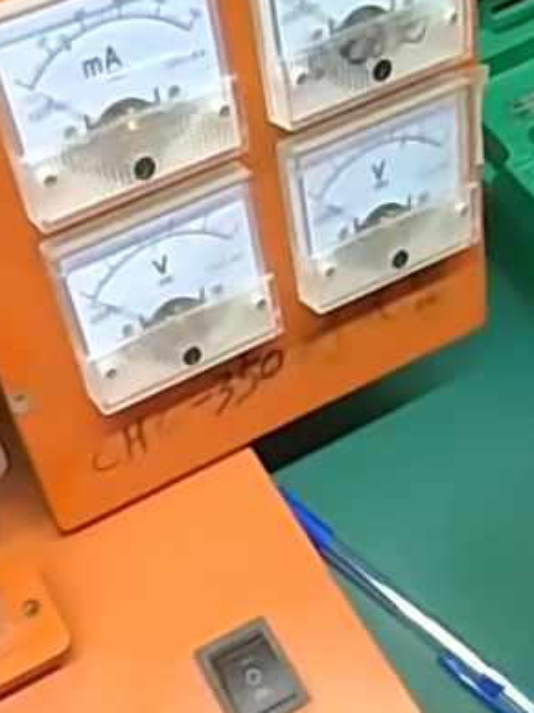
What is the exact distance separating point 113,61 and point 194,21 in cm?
2.5

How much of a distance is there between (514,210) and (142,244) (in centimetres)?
21.2

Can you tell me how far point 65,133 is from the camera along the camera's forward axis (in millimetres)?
274

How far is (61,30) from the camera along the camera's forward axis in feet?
0.86

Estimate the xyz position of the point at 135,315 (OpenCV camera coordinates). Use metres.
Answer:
(-0.040, -0.012, 0.311)

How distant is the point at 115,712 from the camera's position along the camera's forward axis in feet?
1.04

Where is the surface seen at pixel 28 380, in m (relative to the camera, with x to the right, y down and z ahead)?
(-0.073, 0.007, 0.310)

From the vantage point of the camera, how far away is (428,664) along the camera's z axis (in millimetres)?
385

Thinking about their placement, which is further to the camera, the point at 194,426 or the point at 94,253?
the point at 194,426

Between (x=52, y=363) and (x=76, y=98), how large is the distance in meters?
0.08

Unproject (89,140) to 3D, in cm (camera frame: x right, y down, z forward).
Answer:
(-4.8, -5.8, 27.8)

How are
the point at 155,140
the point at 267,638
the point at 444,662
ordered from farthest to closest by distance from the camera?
the point at 444,662 → the point at 267,638 → the point at 155,140

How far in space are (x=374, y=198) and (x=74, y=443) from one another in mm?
125

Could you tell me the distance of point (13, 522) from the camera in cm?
35.4

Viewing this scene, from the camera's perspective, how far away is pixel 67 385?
1.043 feet

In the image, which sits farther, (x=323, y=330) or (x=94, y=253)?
(x=323, y=330)

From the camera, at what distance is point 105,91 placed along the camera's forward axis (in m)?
0.27

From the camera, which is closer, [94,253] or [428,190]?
[94,253]

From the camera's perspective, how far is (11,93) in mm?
261

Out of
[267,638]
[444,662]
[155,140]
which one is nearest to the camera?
[155,140]

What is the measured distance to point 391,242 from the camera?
0.34 meters

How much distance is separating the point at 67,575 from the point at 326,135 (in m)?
0.16
